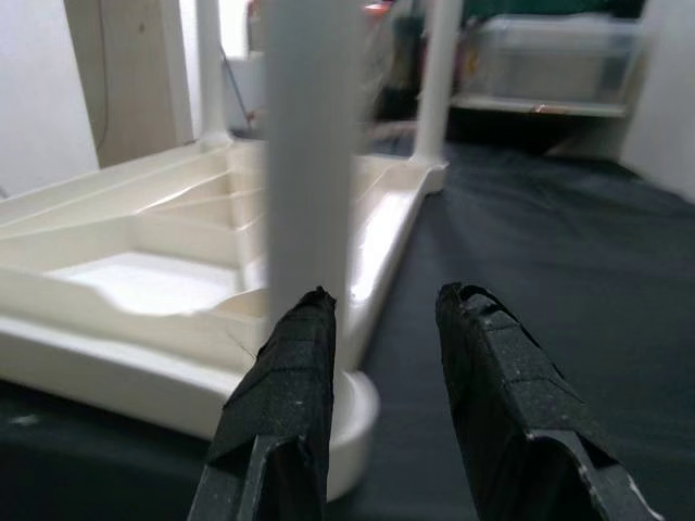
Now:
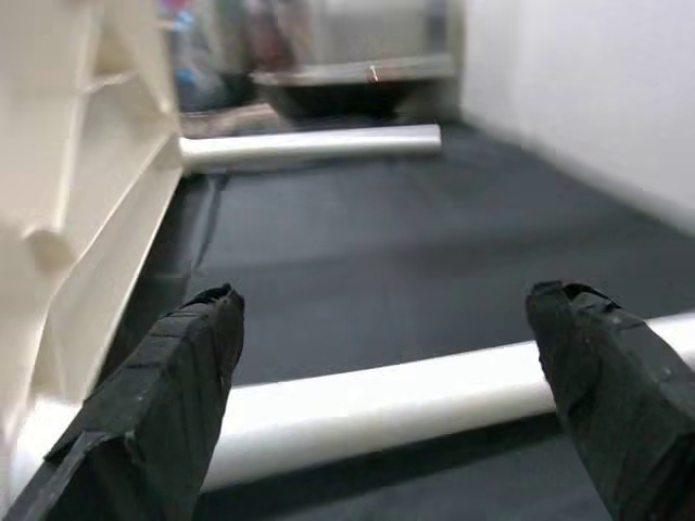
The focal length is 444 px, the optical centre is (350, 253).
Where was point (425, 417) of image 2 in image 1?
hidden
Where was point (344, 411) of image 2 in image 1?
hidden
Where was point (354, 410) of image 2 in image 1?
hidden
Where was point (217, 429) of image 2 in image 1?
on the gripper
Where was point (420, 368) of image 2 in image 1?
hidden
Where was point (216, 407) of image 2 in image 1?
on the gripper
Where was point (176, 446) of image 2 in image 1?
on the gripper
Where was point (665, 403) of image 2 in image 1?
on the gripper
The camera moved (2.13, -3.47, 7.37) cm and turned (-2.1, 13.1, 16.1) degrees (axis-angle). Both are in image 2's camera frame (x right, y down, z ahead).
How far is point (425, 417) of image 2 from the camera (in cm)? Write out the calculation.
Match in image 1: hidden, so can't triangulate
Depth by eye ≈ 21.3 cm
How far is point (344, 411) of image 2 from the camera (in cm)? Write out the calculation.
Match in image 1: hidden, so can't triangulate
Depth by eye ≈ 20.7 cm
